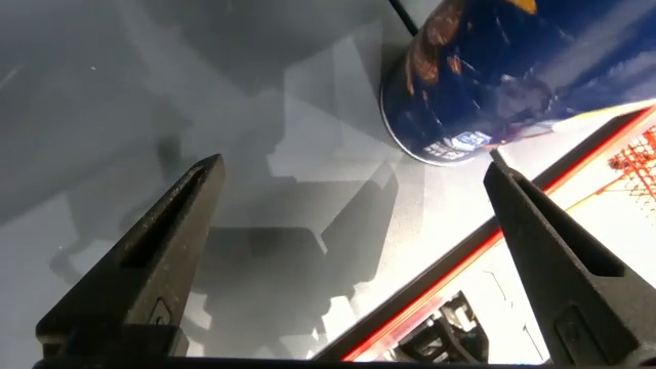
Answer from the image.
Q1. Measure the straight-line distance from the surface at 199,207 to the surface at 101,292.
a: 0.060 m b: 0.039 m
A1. b

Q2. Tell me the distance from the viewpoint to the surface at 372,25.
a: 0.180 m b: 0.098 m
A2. a

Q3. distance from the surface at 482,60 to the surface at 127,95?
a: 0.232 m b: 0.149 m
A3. b

